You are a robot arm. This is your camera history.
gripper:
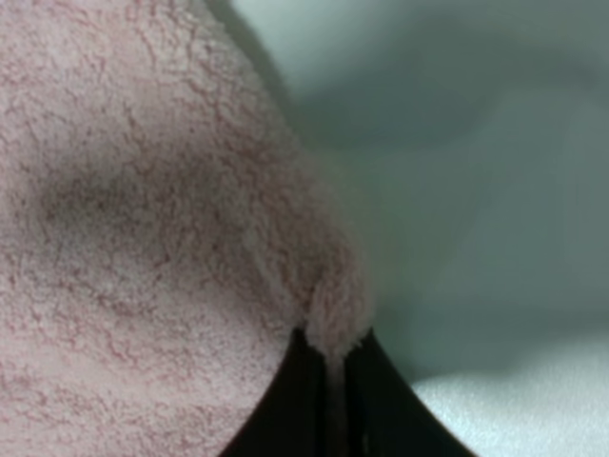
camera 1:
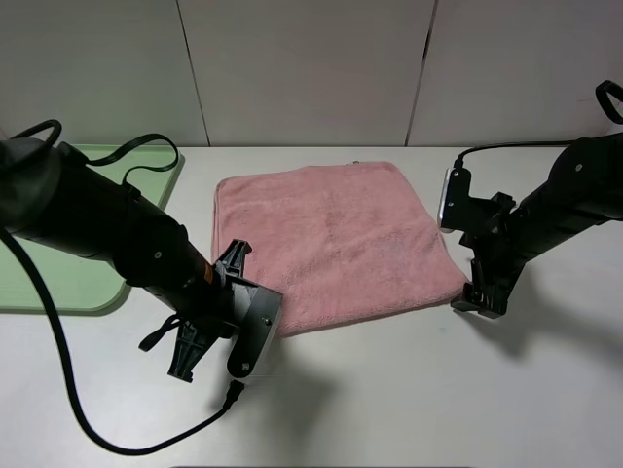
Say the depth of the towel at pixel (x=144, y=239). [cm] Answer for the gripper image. Approx. 11.4 cm.
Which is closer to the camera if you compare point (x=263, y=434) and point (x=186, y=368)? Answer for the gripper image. Point (x=263, y=434).
